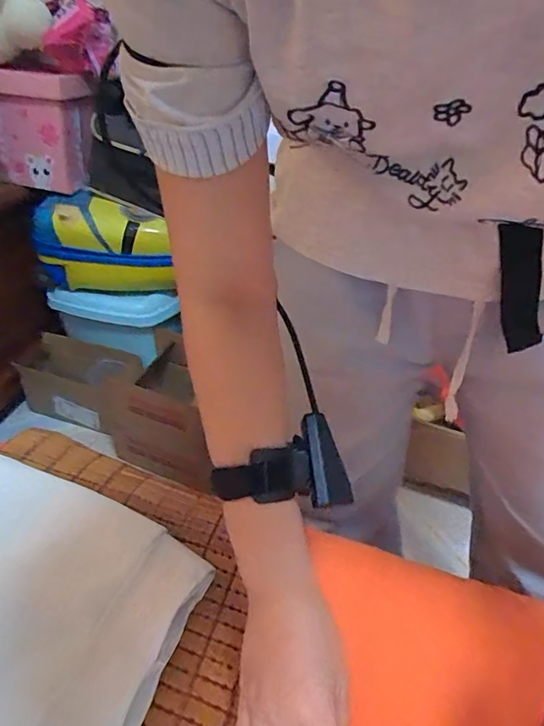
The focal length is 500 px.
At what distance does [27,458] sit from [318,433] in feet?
1.146

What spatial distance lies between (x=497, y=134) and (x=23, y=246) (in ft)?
4.066

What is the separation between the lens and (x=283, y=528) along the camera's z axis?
36.3 centimetres

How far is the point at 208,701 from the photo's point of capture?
390 millimetres

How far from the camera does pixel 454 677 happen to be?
41.2 centimetres

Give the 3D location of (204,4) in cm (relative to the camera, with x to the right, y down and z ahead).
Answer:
(-3.1, -16.4, 21.2)

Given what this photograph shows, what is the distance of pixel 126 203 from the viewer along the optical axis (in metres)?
1.074

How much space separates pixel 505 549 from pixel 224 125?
57.7cm

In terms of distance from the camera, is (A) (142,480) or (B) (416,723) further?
(A) (142,480)

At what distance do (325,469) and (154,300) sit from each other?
0.919 meters

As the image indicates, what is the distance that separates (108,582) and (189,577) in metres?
0.068

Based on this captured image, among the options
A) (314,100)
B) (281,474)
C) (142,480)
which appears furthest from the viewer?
(142,480)

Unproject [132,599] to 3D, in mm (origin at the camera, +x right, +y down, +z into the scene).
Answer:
(-114, 189, 408)

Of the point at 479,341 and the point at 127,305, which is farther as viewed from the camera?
the point at 127,305

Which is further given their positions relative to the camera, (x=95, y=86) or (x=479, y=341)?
(x=95, y=86)

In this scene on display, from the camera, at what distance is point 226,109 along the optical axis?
0.248 metres

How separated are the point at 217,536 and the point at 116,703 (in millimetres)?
162

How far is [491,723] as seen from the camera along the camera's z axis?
0.390m

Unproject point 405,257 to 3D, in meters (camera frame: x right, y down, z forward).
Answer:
(0.107, -0.087, 0.408)

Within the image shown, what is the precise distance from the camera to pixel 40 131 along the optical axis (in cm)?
104.7

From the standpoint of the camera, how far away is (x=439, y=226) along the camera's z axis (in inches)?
14.85

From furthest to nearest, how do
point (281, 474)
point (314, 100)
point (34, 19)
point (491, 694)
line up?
point (34, 19), point (491, 694), point (281, 474), point (314, 100)

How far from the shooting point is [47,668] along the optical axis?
370 mm
